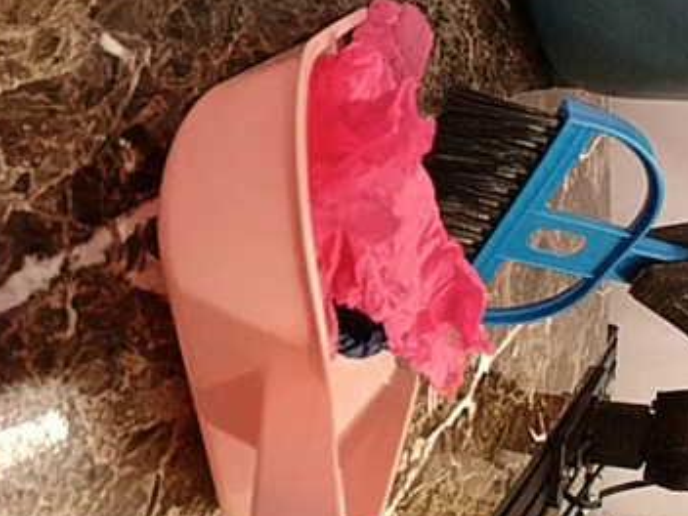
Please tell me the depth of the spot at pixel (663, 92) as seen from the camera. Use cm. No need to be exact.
39 cm
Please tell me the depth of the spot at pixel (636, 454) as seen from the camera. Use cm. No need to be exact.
56 cm
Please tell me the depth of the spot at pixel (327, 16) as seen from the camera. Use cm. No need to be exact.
21 cm
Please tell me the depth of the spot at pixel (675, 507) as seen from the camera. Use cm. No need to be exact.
76 cm
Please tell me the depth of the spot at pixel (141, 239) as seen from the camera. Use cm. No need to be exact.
15 cm
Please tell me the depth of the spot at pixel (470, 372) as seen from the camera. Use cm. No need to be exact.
34 cm
